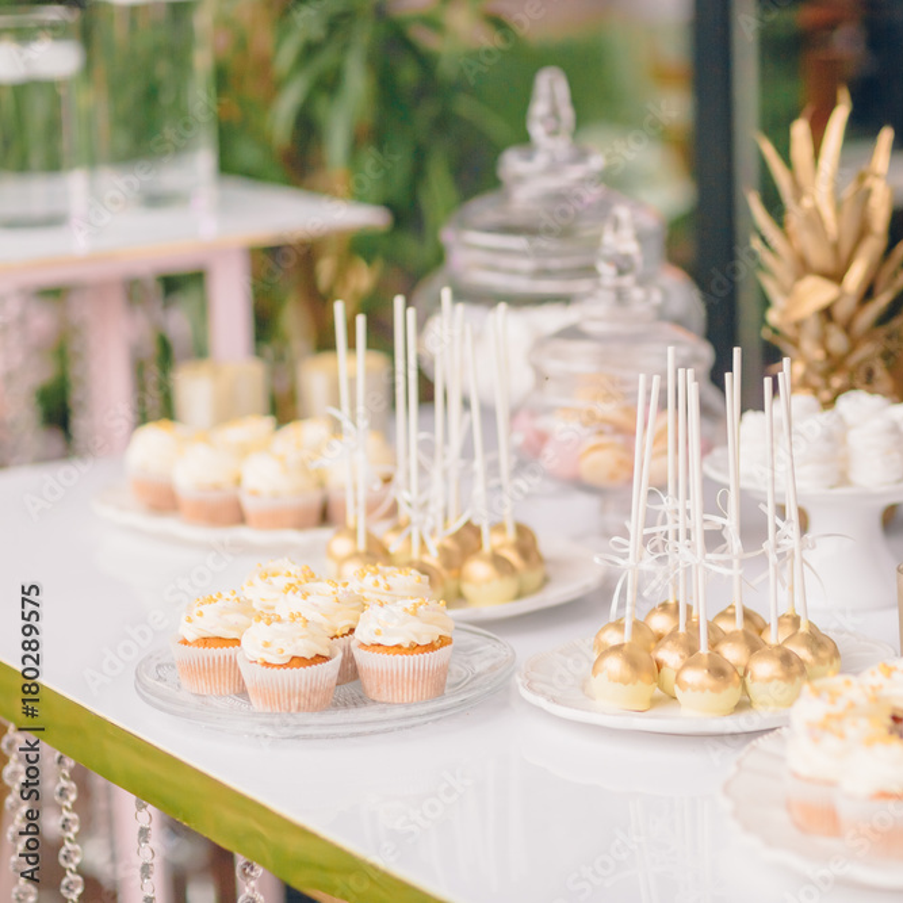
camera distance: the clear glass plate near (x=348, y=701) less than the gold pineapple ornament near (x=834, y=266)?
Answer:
yes
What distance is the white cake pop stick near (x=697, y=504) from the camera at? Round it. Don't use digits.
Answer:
one hundred fifty-five centimetres
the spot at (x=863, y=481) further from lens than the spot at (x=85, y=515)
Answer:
no
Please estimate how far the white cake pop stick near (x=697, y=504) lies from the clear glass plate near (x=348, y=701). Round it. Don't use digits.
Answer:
twenty-six centimetres
